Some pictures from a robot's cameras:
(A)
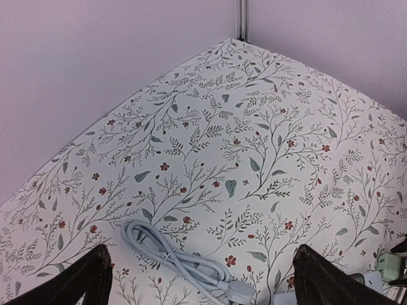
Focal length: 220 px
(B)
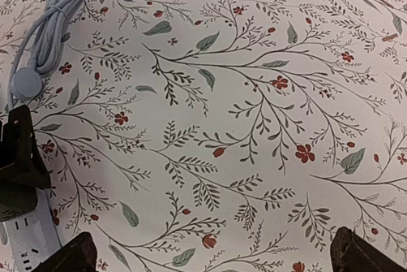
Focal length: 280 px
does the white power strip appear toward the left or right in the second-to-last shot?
right
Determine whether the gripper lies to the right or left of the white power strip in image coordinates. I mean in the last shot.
right
